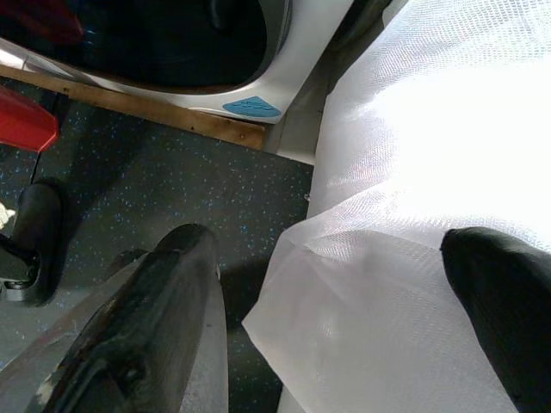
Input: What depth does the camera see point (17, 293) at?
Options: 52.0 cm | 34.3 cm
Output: 52.0 cm
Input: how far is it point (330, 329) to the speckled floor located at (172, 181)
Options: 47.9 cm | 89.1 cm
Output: 47.9 cm
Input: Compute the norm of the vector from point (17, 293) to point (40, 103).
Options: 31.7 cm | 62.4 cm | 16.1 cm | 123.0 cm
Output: 31.7 cm
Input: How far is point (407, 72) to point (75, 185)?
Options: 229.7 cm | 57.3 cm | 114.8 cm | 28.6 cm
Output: 57.3 cm
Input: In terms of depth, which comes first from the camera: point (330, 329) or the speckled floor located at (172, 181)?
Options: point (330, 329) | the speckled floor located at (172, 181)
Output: point (330, 329)
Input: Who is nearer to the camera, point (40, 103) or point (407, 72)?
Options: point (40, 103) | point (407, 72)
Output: point (407, 72)
